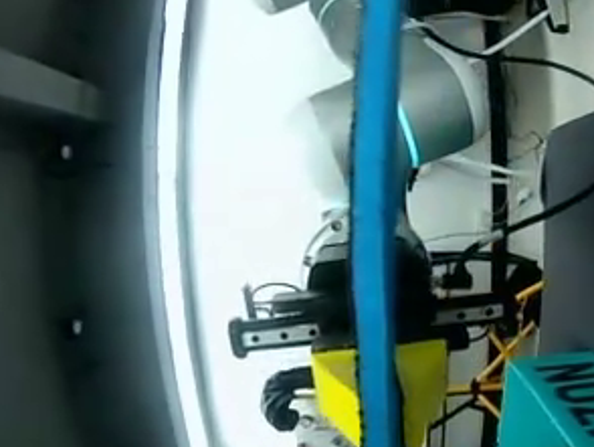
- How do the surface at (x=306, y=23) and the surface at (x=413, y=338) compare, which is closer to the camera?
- the surface at (x=413, y=338)
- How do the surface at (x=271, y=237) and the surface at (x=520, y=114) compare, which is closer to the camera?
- the surface at (x=520, y=114)
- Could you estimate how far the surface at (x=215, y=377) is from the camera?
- 337 centimetres
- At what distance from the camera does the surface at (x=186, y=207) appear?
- 331 centimetres
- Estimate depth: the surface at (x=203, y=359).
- 338 centimetres
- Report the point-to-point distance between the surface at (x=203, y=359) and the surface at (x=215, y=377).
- 19 centimetres
